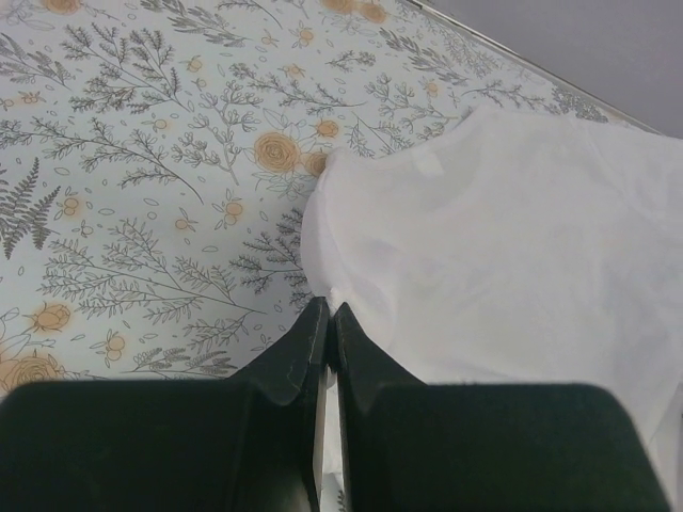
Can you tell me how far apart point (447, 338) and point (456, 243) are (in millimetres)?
88

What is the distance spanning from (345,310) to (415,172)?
0.953 feet

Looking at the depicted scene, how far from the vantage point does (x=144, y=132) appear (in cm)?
33.5

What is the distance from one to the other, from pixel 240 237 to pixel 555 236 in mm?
310

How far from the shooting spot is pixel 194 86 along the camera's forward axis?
359 mm

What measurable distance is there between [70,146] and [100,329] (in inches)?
5.64

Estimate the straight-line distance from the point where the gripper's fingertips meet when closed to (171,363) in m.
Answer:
0.187

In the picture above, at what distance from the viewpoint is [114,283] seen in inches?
11.64

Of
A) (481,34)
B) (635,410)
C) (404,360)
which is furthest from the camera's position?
(481,34)

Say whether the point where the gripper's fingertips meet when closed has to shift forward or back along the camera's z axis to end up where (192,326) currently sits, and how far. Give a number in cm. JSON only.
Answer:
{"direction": "forward", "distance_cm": 15.1}

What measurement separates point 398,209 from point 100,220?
0.786 ft

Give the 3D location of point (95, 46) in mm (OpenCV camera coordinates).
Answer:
(-199, -179, 346)

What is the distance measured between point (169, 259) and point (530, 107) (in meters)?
0.415

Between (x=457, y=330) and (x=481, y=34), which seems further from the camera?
(x=481, y=34)

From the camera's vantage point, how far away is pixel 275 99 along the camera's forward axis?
37.8 centimetres

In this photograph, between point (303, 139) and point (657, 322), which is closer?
point (303, 139)

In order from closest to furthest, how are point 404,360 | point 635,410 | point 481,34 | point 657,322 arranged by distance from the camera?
point 404,360 → point 635,410 → point 657,322 → point 481,34

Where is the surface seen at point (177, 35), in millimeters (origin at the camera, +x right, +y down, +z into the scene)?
(-139, -201, 370)

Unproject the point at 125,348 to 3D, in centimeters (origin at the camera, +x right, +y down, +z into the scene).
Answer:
(-14.2, 6.0, 28.5)

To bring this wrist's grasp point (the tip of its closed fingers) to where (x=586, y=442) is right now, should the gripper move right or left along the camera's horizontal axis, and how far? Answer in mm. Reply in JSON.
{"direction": "right", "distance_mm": 20}

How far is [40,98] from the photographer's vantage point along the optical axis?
0.321m

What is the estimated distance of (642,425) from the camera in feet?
1.245

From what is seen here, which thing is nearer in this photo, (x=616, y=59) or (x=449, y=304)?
(x=449, y=304)

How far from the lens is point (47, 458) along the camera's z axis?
0.030 metres

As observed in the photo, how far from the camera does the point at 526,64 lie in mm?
492

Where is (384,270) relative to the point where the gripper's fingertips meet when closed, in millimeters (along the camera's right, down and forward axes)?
(44, -9, 200)

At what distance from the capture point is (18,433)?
31 millimetres
